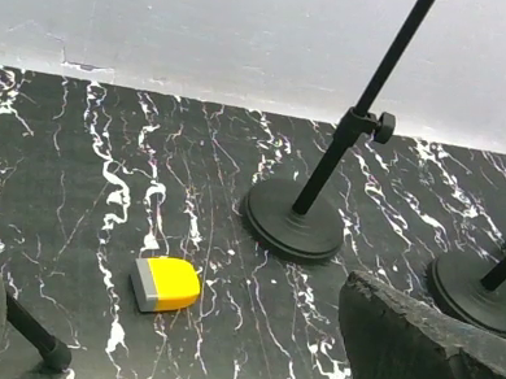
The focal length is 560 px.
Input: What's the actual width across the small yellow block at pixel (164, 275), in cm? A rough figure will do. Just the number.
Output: 6
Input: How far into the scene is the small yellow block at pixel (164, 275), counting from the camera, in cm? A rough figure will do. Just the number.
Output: 47
